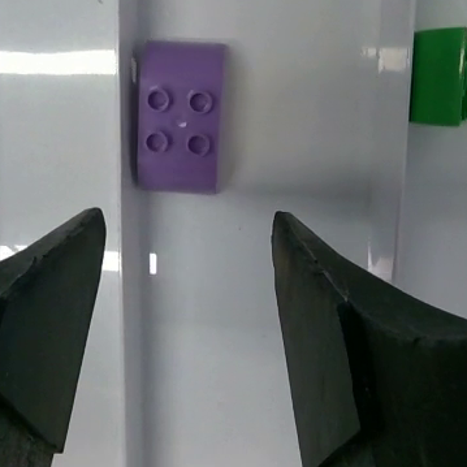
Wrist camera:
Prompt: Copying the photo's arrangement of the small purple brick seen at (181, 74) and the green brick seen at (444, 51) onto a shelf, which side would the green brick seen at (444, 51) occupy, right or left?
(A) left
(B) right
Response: (B)

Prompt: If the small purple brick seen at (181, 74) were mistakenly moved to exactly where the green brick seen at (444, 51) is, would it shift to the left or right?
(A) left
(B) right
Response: (B)

